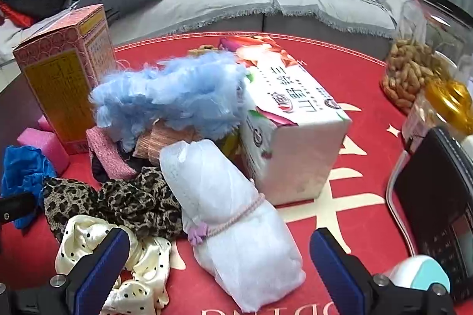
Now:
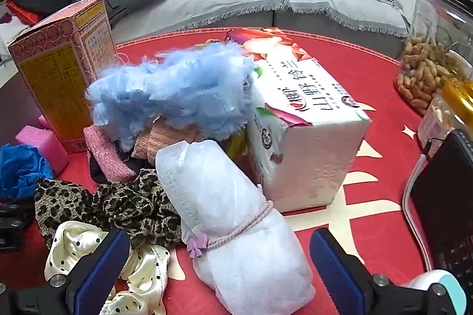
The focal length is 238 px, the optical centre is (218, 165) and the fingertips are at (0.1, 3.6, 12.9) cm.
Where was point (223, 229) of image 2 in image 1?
[221, 218]
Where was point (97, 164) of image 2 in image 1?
[100, 164]
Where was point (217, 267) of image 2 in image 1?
[216, 253]
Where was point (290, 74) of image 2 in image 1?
[279, 79]
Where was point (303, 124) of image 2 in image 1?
[290, 125]
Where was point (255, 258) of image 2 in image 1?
[251, 245]
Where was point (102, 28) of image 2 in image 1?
[102, 34]
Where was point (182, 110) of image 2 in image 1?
[181, 113]
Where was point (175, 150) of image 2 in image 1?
[176, 149]
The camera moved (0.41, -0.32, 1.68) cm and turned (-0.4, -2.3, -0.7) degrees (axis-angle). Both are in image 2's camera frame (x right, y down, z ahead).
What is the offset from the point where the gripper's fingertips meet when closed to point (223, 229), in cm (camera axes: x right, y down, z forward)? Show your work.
Same point in image 1: (221, 218)
Lens distortion: small
With the camera's turn undone = (221, 218) rotated by (0.4, 2.3, 0.7) degrees = (230, 216)
Disparity in y = 216 - 229 = -13 px
Pixels from centre = 216 - 165 = 51 px
Depth = (focal length * move down - pixels from centre * move ahead) / disparity = (238 * (-0.32) - 51 * 1.68) / (-13) = (-76.16 - 85.68) / (-13) = -161.84 / (-13) = 12.4 cm
Right of the camera ≈ 0.2 cm
Down from the camera ≈ 3.5 cm
Offset = (right, down, depth) - fingertips = (0.2, 3.5, 12.4) - (0.1, 3.6, 12.9) = (0.1, -0.1, -0.5) cm
Would the fingertips close on that exact spot? yes
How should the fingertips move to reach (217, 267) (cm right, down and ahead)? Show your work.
Same point in image 1: (216, 253)
Lens distortion: too large to triangulate
Depth ≈ 11.9 cm
Right of the camera ≈ -0.1 cm
Down from the camera ≈ 5.5 cm
Offset = (right, down, depth) - fingertips = (-0.1, 5.5, 11.9) - (0.1, 3.6, 12.9) = (-0.2, 1.9, -1.0) cm
Would the fingertips close on that exact spot? maybe
